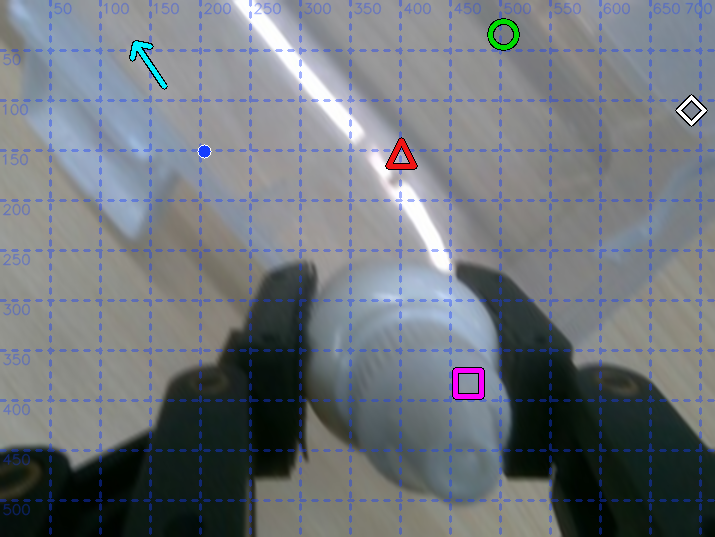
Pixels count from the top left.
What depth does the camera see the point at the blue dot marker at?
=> The point at the blue dot marker sits about 9.5 inches away.
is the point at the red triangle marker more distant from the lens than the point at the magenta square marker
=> yes
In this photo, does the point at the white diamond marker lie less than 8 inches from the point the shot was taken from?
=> no
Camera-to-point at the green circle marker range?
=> About 10.2 inches from the camera.
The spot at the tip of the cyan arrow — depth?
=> I'd say 9.3 inches.
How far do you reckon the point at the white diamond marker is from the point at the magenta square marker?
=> I'd say 11.2 inches.
